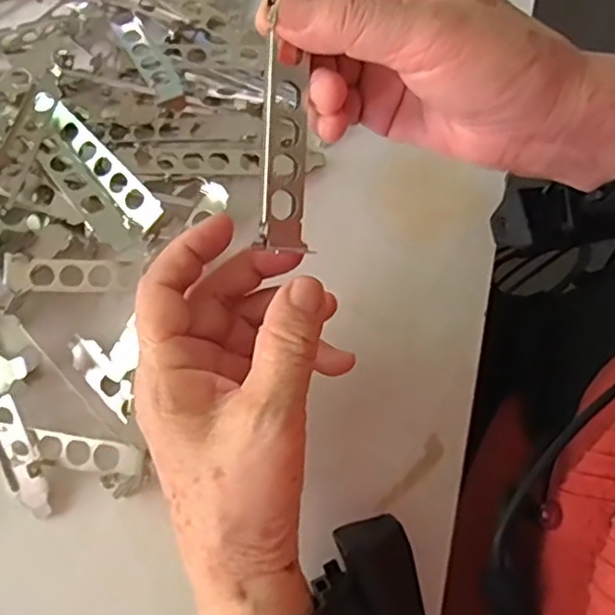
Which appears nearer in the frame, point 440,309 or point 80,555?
point 80,555

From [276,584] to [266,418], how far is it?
0.065 meters

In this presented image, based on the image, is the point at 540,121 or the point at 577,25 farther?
the point at 577,25

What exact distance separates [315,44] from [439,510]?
237 mm

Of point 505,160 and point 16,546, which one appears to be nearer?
point 505,160

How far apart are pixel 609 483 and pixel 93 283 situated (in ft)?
0.910

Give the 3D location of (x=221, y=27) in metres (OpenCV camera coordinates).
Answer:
(-0.059, -0.191, 0.413)

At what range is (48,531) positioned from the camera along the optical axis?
31.8cm

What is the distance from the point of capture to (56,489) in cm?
31.9

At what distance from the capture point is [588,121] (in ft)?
0.861

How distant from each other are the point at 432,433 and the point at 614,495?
0.089 m

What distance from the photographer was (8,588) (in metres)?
0.315

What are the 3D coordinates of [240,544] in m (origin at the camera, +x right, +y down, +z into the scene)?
(-0.025, 0.088, 0.239)

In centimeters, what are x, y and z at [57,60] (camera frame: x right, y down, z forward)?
(-15.4, -15.2, 37.2)

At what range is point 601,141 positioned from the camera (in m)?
0.274

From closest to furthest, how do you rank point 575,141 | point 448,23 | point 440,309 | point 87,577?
point 448,23, point 575,141, point 87,577, point 440,309

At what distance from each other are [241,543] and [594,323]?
0.925 feet

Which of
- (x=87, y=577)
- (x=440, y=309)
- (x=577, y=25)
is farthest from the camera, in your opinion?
(x=577, y=25)

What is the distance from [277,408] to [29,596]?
181 millimetres

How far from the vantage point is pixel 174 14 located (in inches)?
16.04

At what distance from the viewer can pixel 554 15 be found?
1.605 metres

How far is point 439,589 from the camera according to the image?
1.058ft

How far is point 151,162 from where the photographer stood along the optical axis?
0.370 meters
